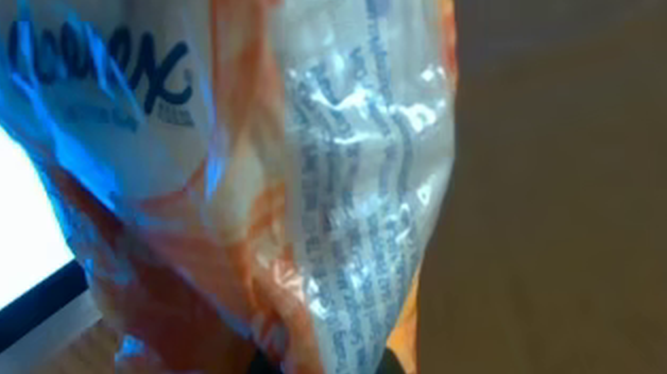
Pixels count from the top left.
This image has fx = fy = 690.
**Question:** Say the depth of the surface at [496, 315]. [centimeters] Digits only.
**Answer:** 22.4

**Question:** How far into the scene is the surface at [381, 211], counting from the camera? [centimeters] Digits only.
**Answer:** 7.8

**Question:** camera distance: the surface at [655, 209] less than the surface at [260, 117]? Yes or no?
**Answer:** No.

**Question:** Depth of the surface at [659, 122] from the viewer? [centimeters] Digits only.
**Answer:** 17.8

**Question:** farther from camera: the surface at [653, 353] or the surface at [423, 132]?
**Answer:** surface at [653, 353]

